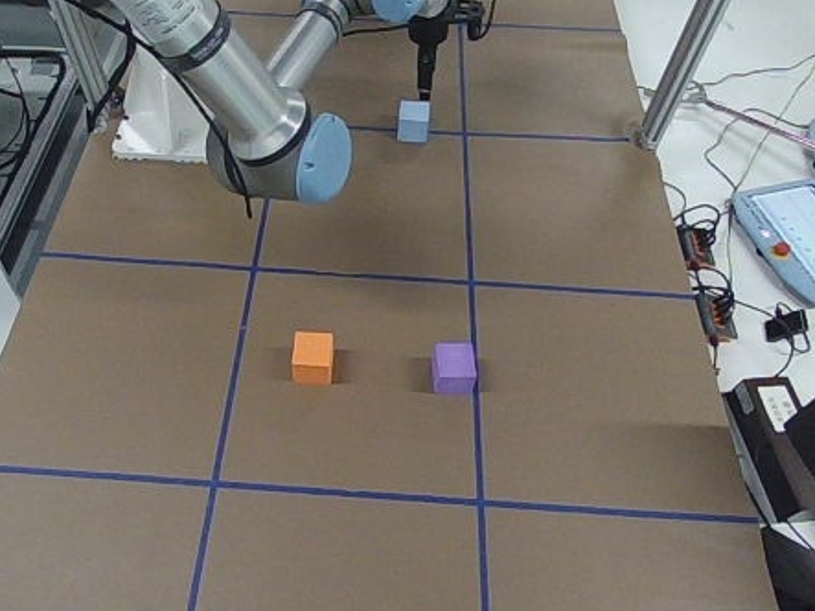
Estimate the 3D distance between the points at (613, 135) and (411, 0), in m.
0.63
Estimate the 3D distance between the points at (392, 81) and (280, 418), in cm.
86.1
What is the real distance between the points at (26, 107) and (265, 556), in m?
2.16
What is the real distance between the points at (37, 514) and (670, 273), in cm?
113.3
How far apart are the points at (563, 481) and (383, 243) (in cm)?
52.3
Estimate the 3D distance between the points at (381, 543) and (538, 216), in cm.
69.7
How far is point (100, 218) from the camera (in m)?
1.31
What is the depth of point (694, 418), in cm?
108.1
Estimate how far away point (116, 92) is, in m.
1.43
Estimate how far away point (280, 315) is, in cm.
119.2
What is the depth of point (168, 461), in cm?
103.9
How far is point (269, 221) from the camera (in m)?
1.31
